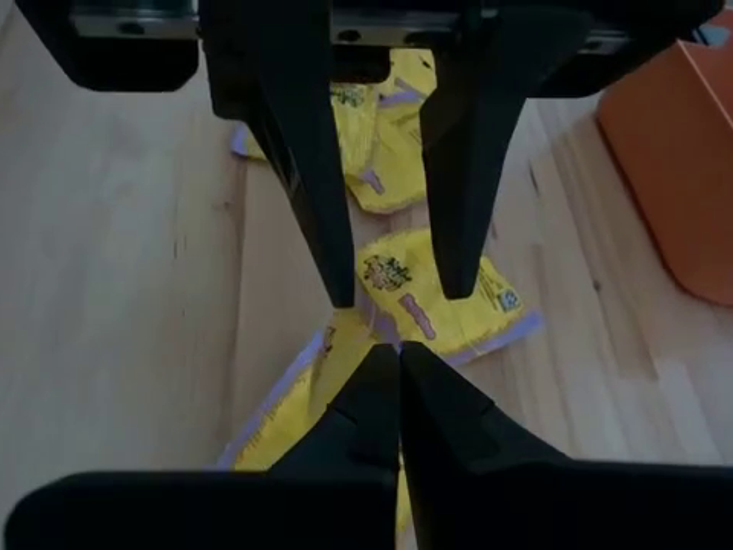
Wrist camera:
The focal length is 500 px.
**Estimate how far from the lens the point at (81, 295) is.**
8.1 inches.

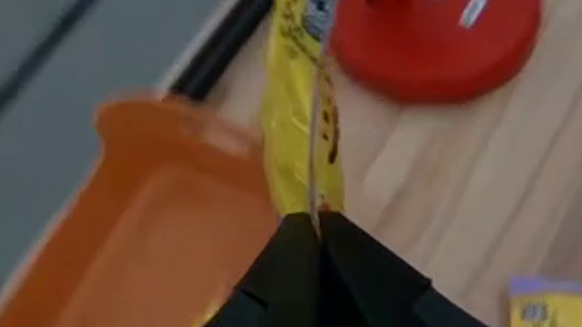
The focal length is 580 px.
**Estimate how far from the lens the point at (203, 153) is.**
14.5 inches.

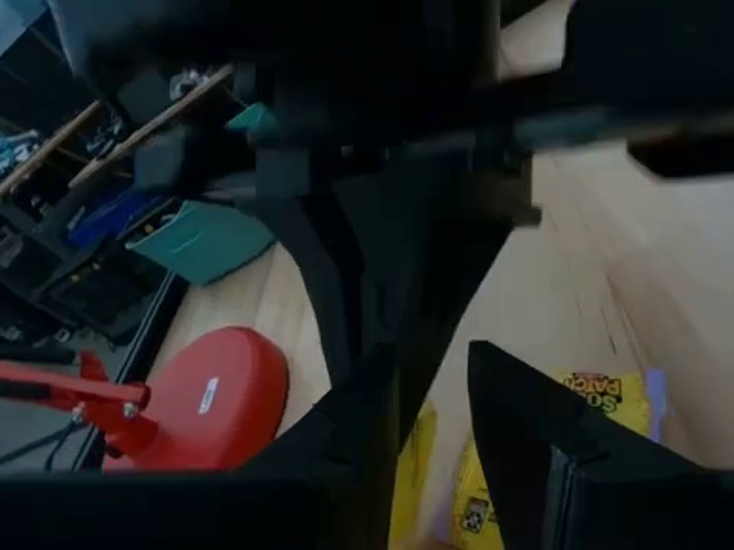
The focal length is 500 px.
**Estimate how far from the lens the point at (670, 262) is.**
8.5 inches.

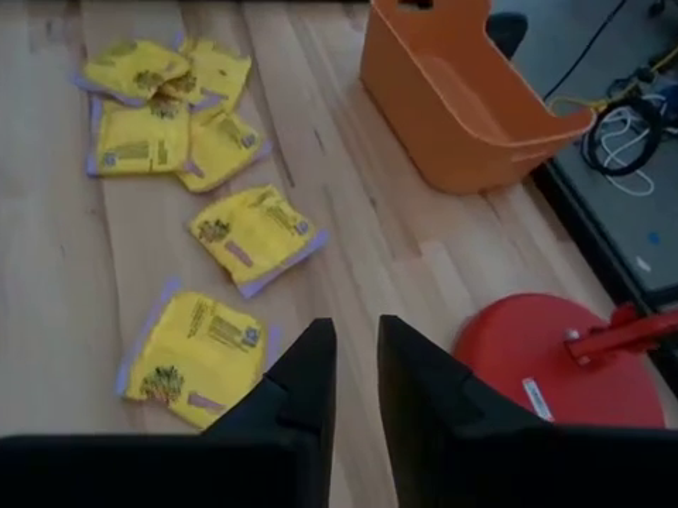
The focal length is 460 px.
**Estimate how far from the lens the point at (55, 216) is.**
12.0 inches.

